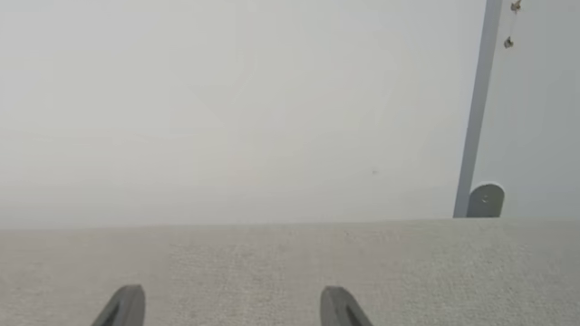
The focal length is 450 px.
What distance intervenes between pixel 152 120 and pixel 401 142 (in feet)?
1.016

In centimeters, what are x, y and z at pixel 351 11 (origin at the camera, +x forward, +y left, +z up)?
(50.2, -6.2, 15.7)

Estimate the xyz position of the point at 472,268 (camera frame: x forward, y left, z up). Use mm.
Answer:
(333, -131, -77)

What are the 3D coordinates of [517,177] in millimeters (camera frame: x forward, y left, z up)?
(595, -281, -21)

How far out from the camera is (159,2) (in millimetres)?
501

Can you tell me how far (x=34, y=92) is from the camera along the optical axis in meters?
0.553

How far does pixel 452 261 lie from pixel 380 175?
251 mm

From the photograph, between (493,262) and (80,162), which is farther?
(80,162)

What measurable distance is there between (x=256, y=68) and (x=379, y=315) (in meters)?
0.335

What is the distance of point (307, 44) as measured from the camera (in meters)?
0.518

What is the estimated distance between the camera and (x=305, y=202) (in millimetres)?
609

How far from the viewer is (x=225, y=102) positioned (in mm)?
552

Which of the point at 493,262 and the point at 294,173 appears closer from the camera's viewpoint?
the point at 493,262

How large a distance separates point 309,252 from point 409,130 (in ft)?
0.853

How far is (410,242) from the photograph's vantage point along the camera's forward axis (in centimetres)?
36.5

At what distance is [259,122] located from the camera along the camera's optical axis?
562mm

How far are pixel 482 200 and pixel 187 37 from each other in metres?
0.423

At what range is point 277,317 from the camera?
0.941ft

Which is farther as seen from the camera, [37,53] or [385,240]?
[37,53]

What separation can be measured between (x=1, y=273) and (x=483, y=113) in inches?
21.08

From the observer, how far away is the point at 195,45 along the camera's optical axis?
1.716 ft
